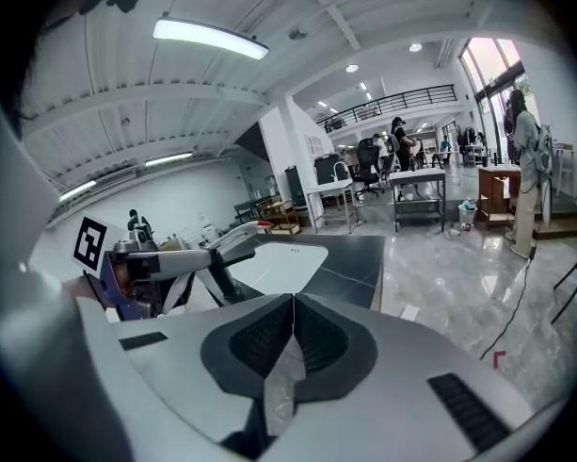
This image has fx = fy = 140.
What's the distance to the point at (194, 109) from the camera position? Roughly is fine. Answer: Approximately 181 centimeters
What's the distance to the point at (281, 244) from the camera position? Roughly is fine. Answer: Approximately 73 centimeters
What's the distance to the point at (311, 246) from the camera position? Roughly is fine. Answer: Approximately 61 centimeters
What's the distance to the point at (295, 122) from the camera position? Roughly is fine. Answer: Approximately 217 centimeters
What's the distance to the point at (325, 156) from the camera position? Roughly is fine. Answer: Approximately 255 centimeters
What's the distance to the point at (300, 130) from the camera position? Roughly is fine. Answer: Approximately 228 centimeters
